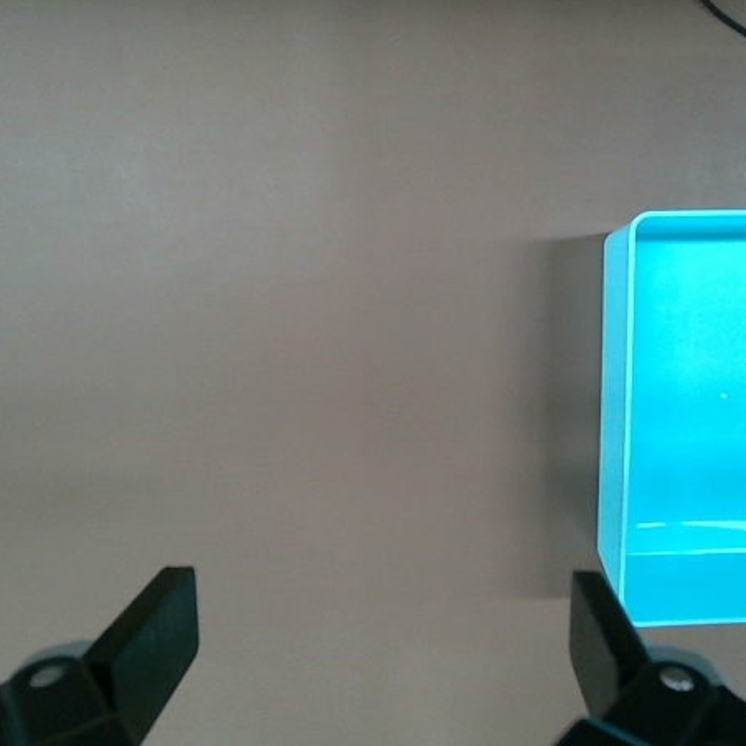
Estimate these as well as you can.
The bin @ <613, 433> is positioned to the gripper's right.
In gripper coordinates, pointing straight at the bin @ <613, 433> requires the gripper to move down.
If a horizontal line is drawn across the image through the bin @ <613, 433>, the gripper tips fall below it.
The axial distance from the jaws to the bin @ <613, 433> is 34.6cm.
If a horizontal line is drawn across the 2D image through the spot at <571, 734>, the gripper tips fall above it.
